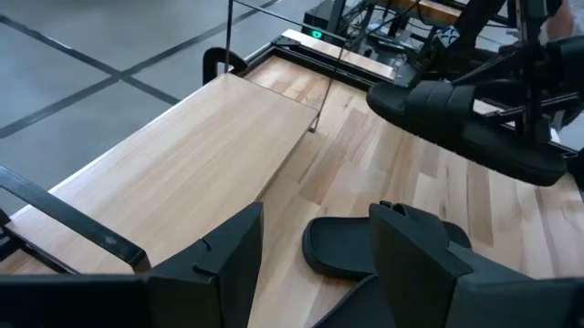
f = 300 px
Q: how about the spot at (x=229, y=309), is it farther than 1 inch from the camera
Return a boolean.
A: True
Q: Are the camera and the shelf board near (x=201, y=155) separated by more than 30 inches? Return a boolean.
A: False
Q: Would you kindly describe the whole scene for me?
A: Dark slide sandals are being handled on a wooden work surface, with one raised at the upper right and more footwear near the gripper at the bottom. A light wooden board with a black metal frame stands on the left. A grey tiled floor and some equipment are visible in the background.
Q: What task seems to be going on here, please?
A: Handling or putting away footwear
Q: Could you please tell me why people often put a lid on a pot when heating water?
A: A lid keeps heat and steam in, so the water boils sooner.
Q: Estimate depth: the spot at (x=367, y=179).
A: Close to 20.0 inches.
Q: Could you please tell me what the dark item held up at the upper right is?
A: It is a dark slide-style sandal.
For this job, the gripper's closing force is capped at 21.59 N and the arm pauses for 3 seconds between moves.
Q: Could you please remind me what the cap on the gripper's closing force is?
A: The gripper's closing force is capped at 21.59 N.
